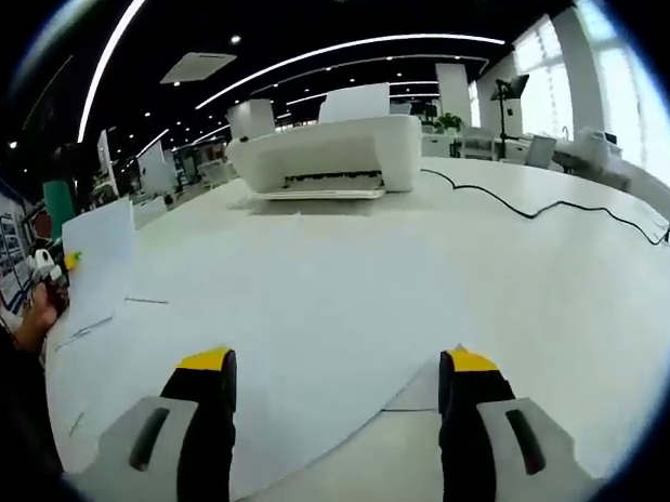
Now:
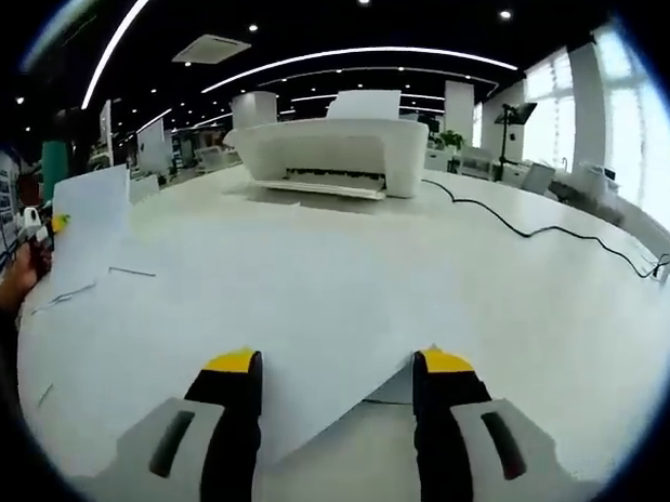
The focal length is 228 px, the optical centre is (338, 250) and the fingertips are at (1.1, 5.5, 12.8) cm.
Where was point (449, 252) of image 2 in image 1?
[450, 246]
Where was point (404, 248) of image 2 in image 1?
[403, 247]
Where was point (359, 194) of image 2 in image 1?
[357, 195]
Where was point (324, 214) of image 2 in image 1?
[325, 220]
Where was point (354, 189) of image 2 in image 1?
[351, 191]
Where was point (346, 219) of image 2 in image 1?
[347, 222]
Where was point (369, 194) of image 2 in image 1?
[367, 194]
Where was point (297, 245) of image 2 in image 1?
[299, 257]
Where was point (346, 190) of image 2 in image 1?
[344, 193]
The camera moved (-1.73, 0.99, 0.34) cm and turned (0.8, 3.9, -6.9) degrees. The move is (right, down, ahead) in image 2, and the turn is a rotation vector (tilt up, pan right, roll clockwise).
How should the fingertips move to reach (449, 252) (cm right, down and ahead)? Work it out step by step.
Match in image 1: (450, 246)
Lens distortion: small
With the camera's turn undone = (450, 246) rotated by (-0.8, -3.9, 6.9) degrees = (431, 261)
Shift in x = 431 − 449 = -18 px
Pixels from centre = 431 − 338 = 93 px
Depth = (focal length × move right − pixels from centre × move ahead) ÷ shift = (228 × (-1.73) − 93 × 0.34) ÷ (-18) = (-394.44 − 31.62) ÷ (-18) = -426.06 ÷ (-18) = 23.7 cm
Right of the camera ≈ 12.7 cm
Down from the camera ≈ 0.3 cm
From the fingertips = (right, down, depth) − fingertips = (12.7, 0.3, 23.7) − (1.1, 5.5, 12.8) = (11.6, -5.2, 10.9) cm
Between the fingers? no
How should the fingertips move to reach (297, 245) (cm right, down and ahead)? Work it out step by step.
Match in image 1: (299, 257)
Lens distortion: small
With the camera's turn undone = (299, 257) rotated by (-0.8, -3.9, 6.9) degrees = (282, 255)
Shift in x = 282 − 297 = -15 px
Pixels from centre = 282 − 338 = -56 px
Depth = (focal length × move right − pixels from centre × move ahead) ÷ shift = (228 × (-1.73) − (-56) × 0.34) ÷ (-15) = (-394.44 − (-19.04)) ÷ (-15) = -375.4 ÷ (-15) = 25.0 cm
Right of the camera = (x − centre x) × depth ÷ focal length = (297 − 338) × 25.0 ÷ 228 = -4.5 cm
Down from the camera = (y − centre y) × depth ÷ focal length = (245 − 250) × 25.0 ÷ 228 = -0.5 cm
From the fingertips = (right, down, depth) − fingertips = (-4.5, -0.5, 25.0) − (1.1, 5.5, 12.8) = (-5.6, -6.0, 12.2) cm
Between the fingers? no
